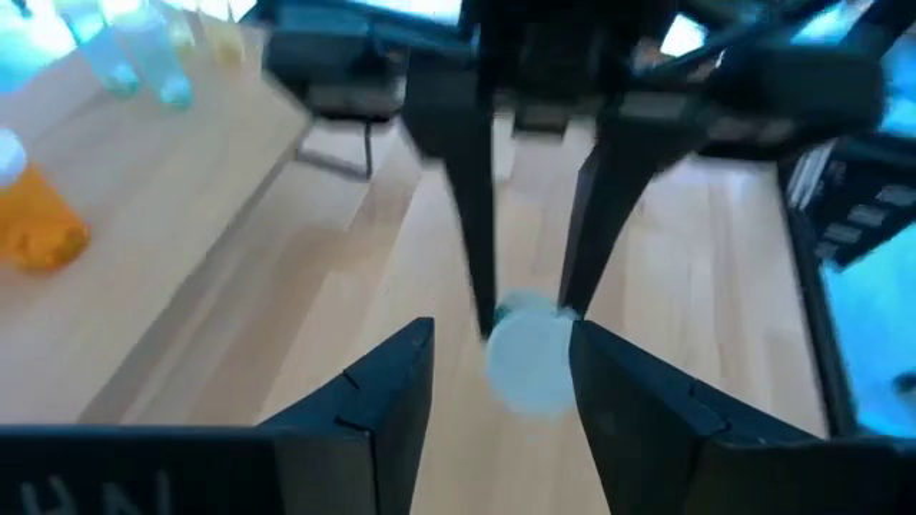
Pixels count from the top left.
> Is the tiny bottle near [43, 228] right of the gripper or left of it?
left
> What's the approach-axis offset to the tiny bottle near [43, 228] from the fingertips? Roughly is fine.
approximately 134 millimetres
